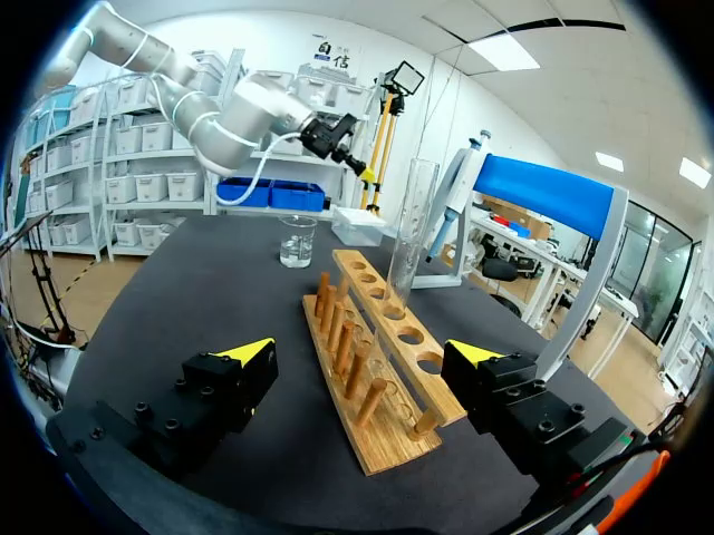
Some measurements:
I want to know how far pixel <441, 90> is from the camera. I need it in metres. 2.212
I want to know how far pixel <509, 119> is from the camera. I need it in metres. 2.709
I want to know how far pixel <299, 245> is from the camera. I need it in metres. 0.398
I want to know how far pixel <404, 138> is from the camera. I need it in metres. 2.354
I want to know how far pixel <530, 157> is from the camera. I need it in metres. 3.191
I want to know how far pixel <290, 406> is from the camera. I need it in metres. 0.173
